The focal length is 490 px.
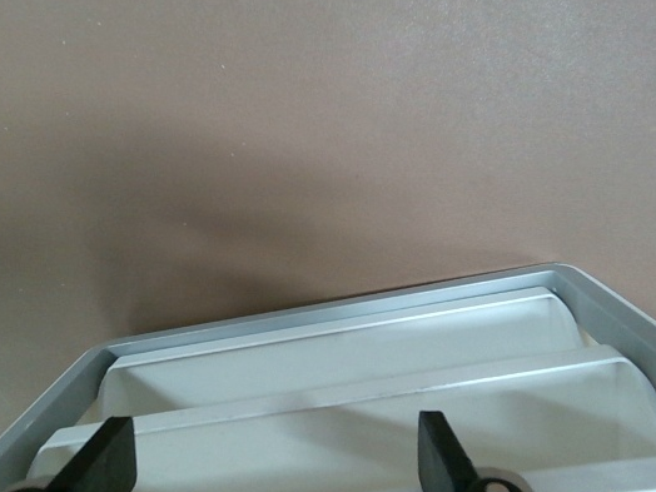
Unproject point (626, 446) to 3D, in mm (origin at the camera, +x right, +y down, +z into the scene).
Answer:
(109, 74, 181)

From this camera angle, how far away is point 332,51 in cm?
24.4

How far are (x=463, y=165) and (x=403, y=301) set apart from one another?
80 millimetres

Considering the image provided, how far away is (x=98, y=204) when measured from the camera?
276mm

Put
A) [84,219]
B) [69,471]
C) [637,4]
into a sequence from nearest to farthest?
[69,471] → [637,4] → [84,219]

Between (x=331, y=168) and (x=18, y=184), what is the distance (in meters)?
0.18

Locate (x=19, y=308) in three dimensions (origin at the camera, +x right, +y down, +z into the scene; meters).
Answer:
(-0.198, 0.040, 0.302)

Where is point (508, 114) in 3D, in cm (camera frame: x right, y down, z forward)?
(9.3, -6.8, 25.1)

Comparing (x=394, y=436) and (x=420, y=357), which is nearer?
(x=394, y=436)

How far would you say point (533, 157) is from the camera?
0.846 ft

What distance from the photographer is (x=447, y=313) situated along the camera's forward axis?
26.1cm

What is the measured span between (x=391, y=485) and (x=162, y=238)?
181mm

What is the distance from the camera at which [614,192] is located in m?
0.26

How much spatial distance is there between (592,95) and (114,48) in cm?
24.6

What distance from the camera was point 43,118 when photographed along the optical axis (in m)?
0.26

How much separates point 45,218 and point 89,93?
3.17 inches

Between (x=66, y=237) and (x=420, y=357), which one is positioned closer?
(x=420, y=357)

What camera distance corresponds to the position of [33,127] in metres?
0.26

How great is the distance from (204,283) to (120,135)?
0.10 metres

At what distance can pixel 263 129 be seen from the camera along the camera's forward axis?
25.8 cm

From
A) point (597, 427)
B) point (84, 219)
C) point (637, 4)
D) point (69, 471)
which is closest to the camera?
point (69, 471)

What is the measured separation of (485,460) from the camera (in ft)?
0.63

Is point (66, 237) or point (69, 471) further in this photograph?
point (66, 237)
